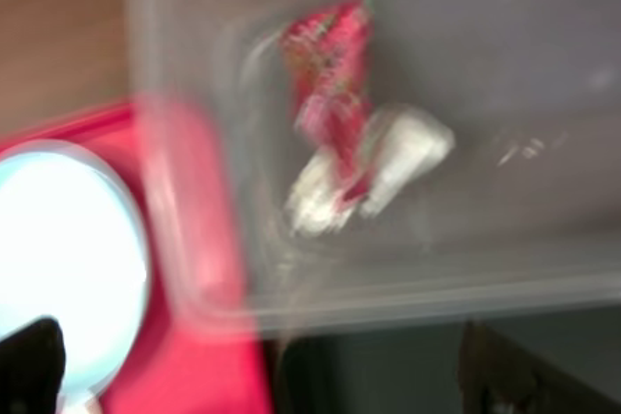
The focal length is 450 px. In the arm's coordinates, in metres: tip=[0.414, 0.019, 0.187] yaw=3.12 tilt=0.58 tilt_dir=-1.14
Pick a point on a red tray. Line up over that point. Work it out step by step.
Red tray: at (190, 382)
Going straight down, the gripper lands at: (344, 257)
Gap right in the image: about -0.104 m
Gap up in the image: about -0.086 m
Image right, in the arm's axes = (cos(yaw), sin(yaw)) = (cos(3.12), sin(3.12)) = (-1.000, 0.022)
Image up, in the arm's axes = (-sin(yaw), cos(yaw)) = (-0.022, -1.000)
Move = gap right * image right + gap up * image up = -0.104 * (-1.000, 0.022) + (-0.086) * (-0.022, -1.000) = (0.106, 0.084) m
Goal = tip + move = (0.414, 0.019) + (0.106, 0.084) = (0.520, 0.103) m
Distance to move = sqrt(0.106^2 + 0.084^2) = 0.135 m
Already lined up (within 0.02 m)? 0.135 >= 0.02, so no
